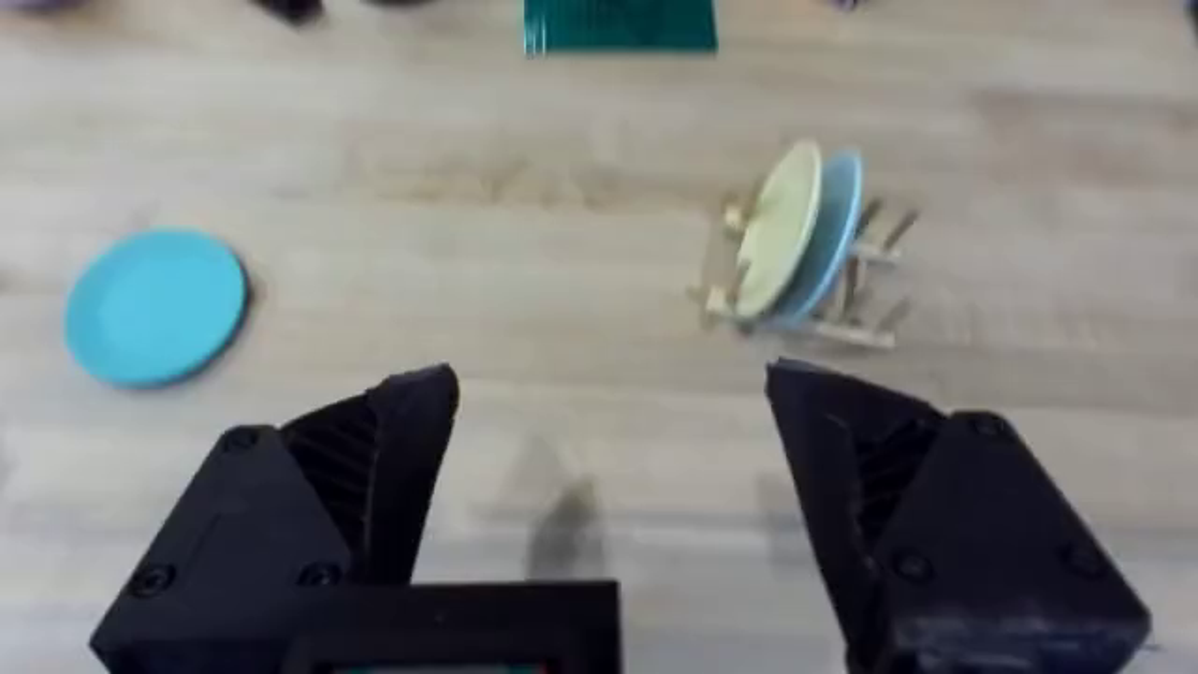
From this photo, how wide is the turquoise plate? Use a full sentence. The width across the turquoise plate works out to 0.120 metres.
Say the depth of the dish rack. Use a full sentence. The camera is separated from the dish rack by 0.483 metres.
Checking: how far is the turquoise plate from my camera right now? Use a full sentence. The turquoise plate has a depth from the camera of 0.460 metres.
